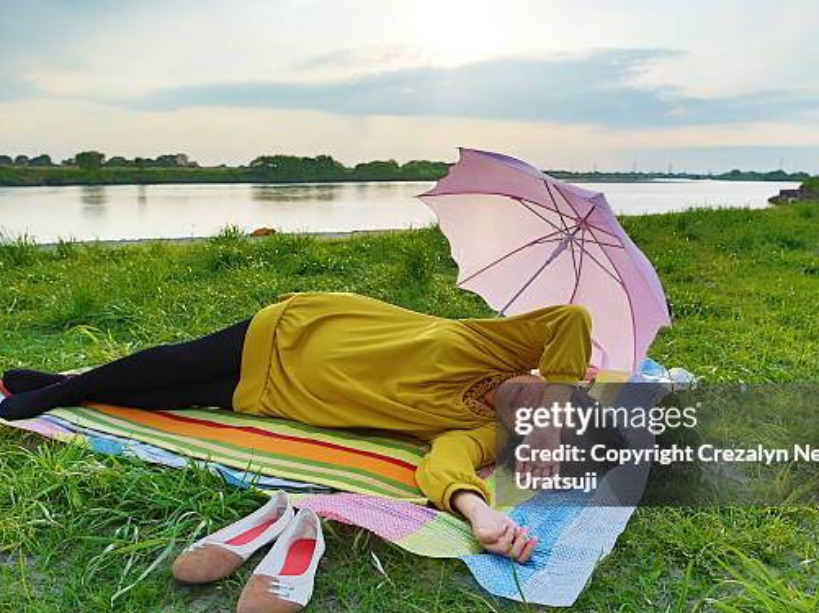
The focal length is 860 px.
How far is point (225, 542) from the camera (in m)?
2.139
